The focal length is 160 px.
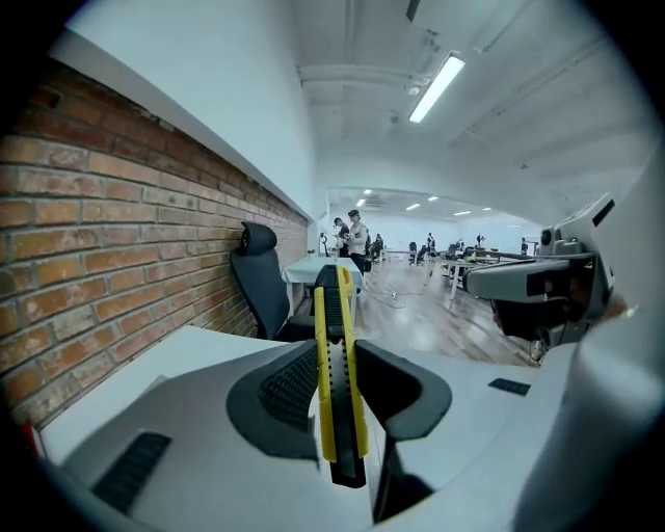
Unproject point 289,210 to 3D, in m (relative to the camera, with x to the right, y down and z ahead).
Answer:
(-0.499, -0.613, 1.668)

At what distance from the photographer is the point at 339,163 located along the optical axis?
2629 mm

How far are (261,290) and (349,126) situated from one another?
3.047 metres

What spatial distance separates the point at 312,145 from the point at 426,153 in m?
2.325

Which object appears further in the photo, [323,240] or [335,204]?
[335,204]

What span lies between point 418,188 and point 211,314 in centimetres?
350.5

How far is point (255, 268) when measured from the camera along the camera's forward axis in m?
0.765

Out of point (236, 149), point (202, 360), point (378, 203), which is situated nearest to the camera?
point (202, 360)

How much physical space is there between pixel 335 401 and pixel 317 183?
3.092m

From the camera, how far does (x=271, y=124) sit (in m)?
0.724

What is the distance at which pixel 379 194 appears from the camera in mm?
4418

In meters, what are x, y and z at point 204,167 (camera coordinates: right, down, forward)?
(-0.522, -0.392, 0.464)

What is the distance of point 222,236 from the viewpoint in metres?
0.653

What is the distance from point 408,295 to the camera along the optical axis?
292.0cm

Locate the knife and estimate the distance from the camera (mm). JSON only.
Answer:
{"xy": [338, 373], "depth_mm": 91}

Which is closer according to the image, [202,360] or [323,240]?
[202,360]

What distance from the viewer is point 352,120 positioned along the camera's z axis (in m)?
2.054

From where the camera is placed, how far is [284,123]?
0.899m
